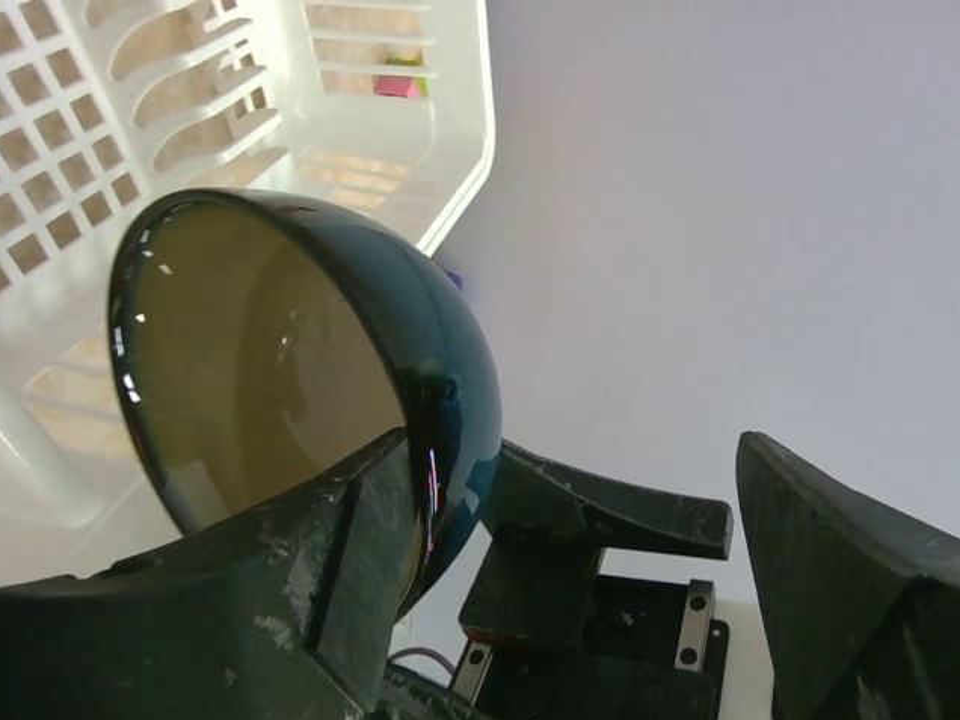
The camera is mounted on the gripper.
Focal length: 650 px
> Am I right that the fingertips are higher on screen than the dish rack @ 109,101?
No
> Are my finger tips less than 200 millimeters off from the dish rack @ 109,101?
No
